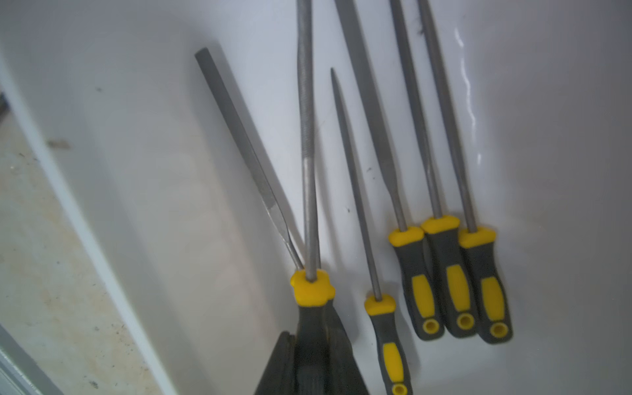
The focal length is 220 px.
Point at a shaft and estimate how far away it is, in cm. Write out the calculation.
Pixel: (334, 78)
Edges: (332, 68), (378, 301)
Span in pixels = sqrt((378 - 332)**2 + (301 - 68)**2) = 237 px
True span ~ 11.7 cm
Distance = focal length * true span / span in pixels = 220 * 11.7 / 237 = 10.9 cm
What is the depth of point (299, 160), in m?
0.119
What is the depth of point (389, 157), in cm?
11.3
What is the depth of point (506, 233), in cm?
11.2
